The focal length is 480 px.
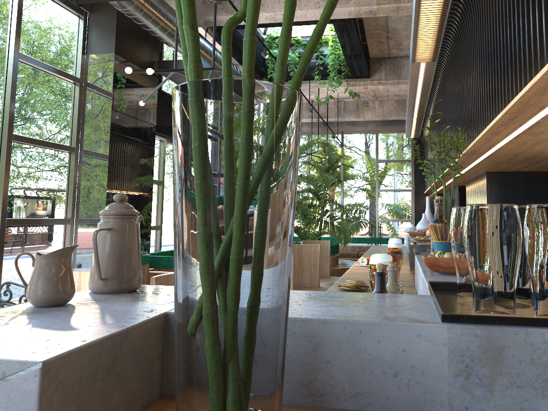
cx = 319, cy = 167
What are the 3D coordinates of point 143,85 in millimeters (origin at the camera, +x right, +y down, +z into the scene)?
(-2302, -1066, 6204)

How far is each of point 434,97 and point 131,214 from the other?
297 inches

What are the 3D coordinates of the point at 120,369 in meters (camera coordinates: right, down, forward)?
(-0.31, 0.32, 0.75)

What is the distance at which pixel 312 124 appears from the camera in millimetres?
13505

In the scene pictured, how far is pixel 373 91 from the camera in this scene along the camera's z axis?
38.2 ft

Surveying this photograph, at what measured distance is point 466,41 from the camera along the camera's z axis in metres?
4.75

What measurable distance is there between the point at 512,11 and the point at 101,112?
4585 millimetres

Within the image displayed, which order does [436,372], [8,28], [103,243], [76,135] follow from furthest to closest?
1. [76,135]
2. [8,28]
3. [103,243]
4. [436,372]

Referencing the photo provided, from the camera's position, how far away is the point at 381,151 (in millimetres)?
13199

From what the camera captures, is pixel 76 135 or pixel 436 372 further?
pixel 76 135

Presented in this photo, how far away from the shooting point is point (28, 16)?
15.9 ft

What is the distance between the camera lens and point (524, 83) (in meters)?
2.57

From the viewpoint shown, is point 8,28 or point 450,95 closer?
point 8,28

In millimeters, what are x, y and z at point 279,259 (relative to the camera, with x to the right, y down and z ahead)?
(-56, 130, 673)

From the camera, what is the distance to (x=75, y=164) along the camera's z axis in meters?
5.46

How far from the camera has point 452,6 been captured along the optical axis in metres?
4.72

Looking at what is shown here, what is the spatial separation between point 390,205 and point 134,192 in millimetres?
8259

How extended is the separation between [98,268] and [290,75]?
26.1 ft

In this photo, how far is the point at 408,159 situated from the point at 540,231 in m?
12.4

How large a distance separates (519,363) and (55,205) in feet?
18.0

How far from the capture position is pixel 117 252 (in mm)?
1102

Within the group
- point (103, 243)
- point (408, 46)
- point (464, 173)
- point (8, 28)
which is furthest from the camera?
point (408, 46)

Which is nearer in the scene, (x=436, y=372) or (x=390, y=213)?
(x=436, y=372)
